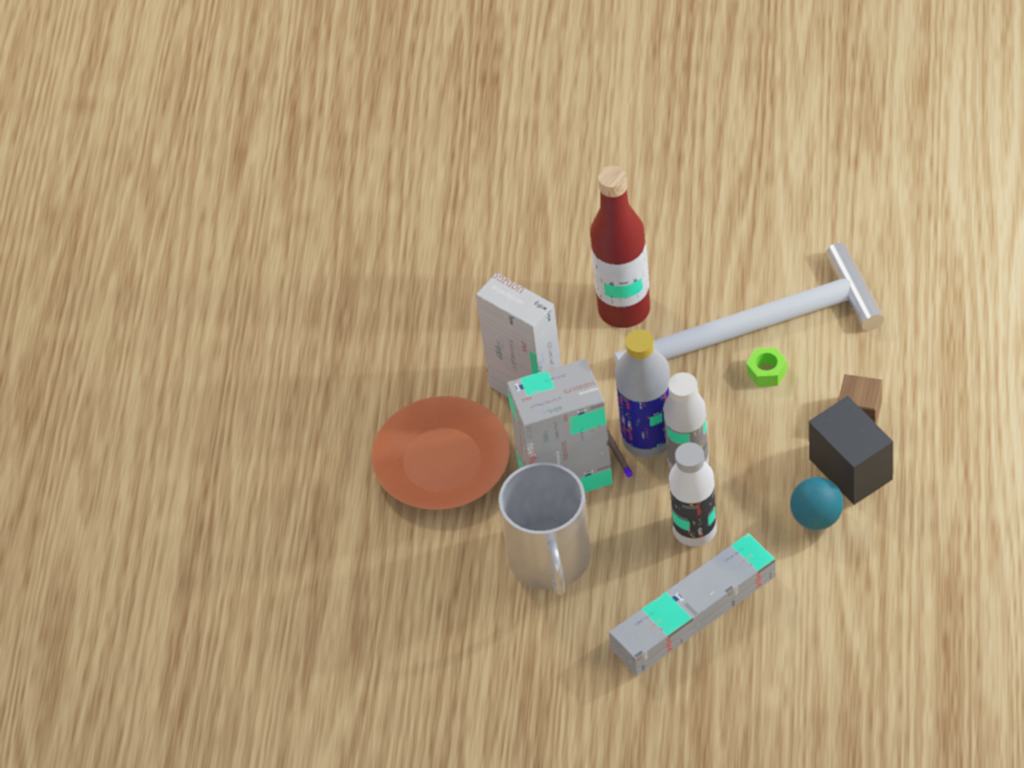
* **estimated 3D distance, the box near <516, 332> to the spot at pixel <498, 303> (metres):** 0.04
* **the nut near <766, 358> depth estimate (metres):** 3.84
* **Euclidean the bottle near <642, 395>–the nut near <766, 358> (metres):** 0.21
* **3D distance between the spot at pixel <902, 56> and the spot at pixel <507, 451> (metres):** 0.73
